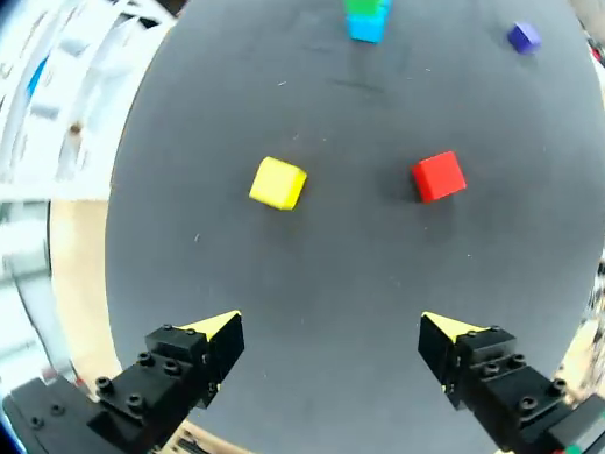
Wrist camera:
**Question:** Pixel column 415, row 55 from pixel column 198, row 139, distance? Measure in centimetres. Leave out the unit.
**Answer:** 24.0

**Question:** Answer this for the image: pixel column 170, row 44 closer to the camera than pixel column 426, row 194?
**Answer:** No

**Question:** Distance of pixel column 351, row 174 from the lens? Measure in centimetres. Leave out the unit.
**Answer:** 20.1

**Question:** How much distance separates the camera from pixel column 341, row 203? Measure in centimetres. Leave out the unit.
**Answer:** 20.5

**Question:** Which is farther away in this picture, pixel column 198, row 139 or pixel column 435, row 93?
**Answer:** pixel column 198, row 139

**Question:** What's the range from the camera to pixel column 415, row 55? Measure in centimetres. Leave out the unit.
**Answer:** 17.8

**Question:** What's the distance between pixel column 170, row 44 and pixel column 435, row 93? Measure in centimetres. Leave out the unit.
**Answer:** 36.0

